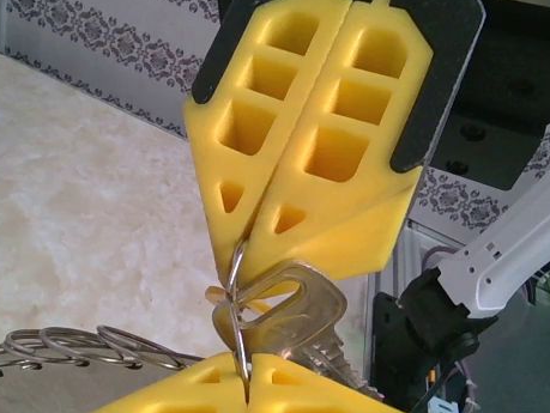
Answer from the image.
Of the point at 325,98 and the point at 478,326, the camera is farther from the point at 478,326.
The picture puts the point at 52,315 at a depth of 18.0 inches.
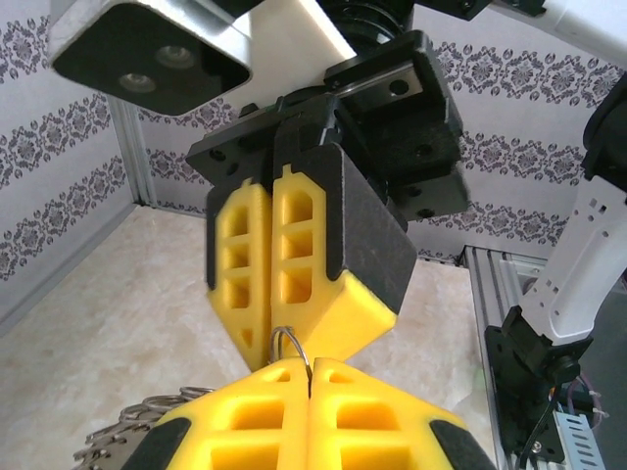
Of the point at 59,250 and the point at 191,216, the camera is farther from the point at 191,216.
The picture puts the point at 459,366 at a depth of 22.3 inches.
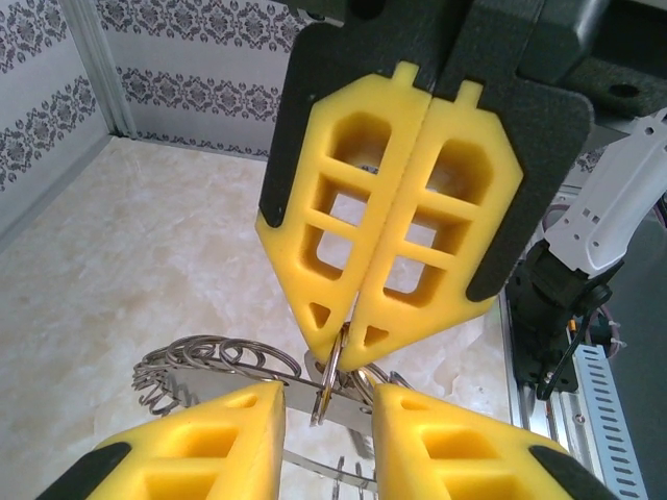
Of the point at 39,219 and the point at 304,55, the camera is farther from the point at 39,219.
The picture puts the point at 276,159 at a depth of 3.2 inches.
